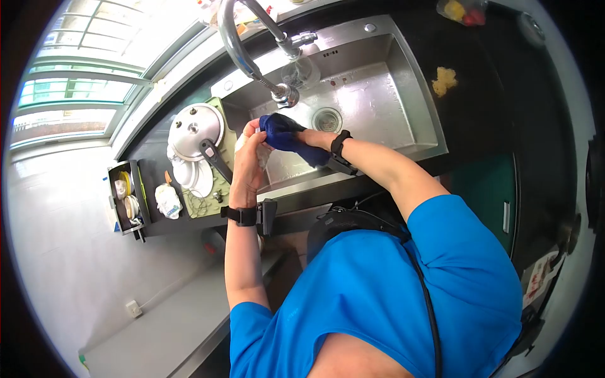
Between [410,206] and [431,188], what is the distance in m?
0.039

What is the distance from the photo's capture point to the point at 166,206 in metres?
0.684

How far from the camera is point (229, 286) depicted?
1.060ft

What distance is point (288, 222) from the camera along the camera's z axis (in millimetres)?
1715

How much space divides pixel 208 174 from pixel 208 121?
186 millimetres

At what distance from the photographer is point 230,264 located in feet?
1.091

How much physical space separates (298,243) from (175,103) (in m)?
1.406

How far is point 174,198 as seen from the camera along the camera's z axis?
0.698 meters

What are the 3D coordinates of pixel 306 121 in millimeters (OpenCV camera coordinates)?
(-2, -245, 713)

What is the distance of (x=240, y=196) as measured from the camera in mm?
338

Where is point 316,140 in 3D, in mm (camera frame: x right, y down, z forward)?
(25, -110, 465)

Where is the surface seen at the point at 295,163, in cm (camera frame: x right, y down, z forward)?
(-4.3, -8.9, 75.4)

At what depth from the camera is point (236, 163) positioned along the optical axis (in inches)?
13.14

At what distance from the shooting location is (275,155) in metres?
0.773

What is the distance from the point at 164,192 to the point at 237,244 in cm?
62.5

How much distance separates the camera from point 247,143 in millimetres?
338

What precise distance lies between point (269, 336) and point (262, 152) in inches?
13.11

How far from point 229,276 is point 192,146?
20.03 inches
